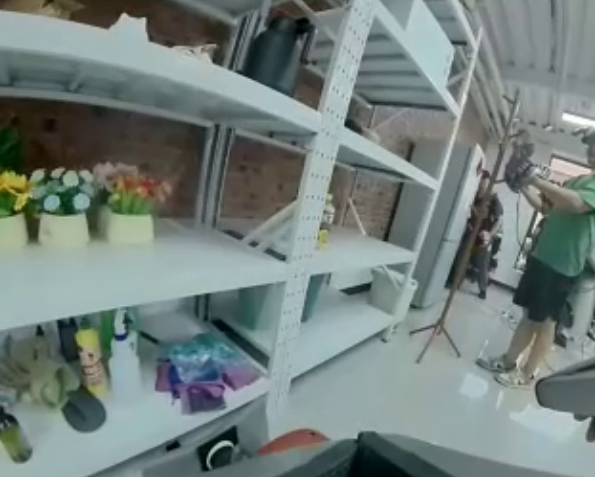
- Distance (point (498, 98), point (154, 370)) (mm): 4105
- dist point (379, 192) to point (236, 395) (mm): 1954
- point (236, 395) z-depth (mm): 830
- nearer of point (201, 336) and point (379, 192): point (201, 336)
- measured depth of point (538, 347) (mm): 1357
- camera-to-point (154, 370) distance (mm): 859
- sensor-to-point (268, 405) distance (mm): 947
